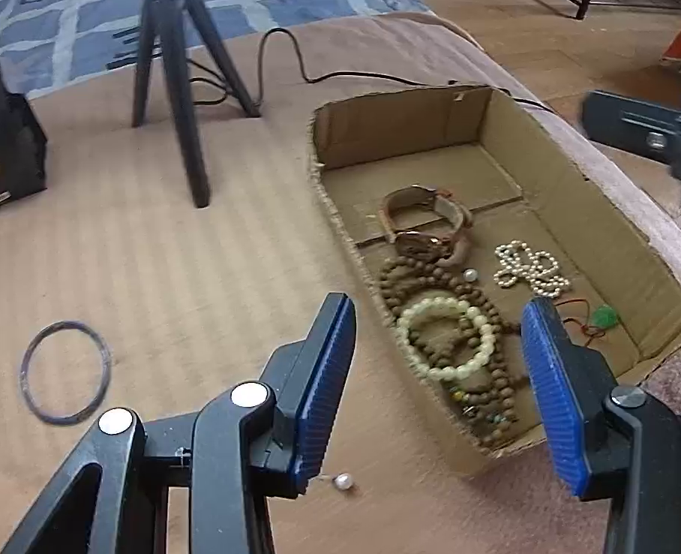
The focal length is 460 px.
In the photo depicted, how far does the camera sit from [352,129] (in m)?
0.341

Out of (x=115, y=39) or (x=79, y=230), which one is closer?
(x=79, y=230)

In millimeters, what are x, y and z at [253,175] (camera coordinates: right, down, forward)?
(-72, -79, 365)

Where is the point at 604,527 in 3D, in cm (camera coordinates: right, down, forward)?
(14.0, 15.6, 21.0)

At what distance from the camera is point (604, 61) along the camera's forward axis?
1.202 meters

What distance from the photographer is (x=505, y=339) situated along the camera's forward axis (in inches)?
10.83

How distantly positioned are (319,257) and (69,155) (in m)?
0.262

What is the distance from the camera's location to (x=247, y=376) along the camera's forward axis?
268 mm

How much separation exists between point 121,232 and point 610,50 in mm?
1608

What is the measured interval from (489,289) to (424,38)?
0.367 meters

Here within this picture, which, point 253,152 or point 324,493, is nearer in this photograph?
point 324,493

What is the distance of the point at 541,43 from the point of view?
121.9 centimetres

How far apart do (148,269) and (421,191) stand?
0.203 meters

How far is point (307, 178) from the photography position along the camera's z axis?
1.194ft

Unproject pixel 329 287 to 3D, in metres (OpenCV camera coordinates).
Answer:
(-0.007, 0.007, 0.305)

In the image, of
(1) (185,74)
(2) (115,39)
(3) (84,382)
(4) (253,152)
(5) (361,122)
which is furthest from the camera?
(2) (115,39)

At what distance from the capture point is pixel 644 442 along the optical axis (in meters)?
0.060

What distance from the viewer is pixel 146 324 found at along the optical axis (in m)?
0.283

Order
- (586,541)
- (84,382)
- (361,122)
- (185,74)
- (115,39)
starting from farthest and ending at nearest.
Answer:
(115,39)
(361,122)
(185,74)
(84,382)
(586,541)

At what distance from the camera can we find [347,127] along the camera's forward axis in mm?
339

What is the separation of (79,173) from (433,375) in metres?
0.332

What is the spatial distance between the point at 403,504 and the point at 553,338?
0.174 metres

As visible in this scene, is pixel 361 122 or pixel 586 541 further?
pixel 361 122
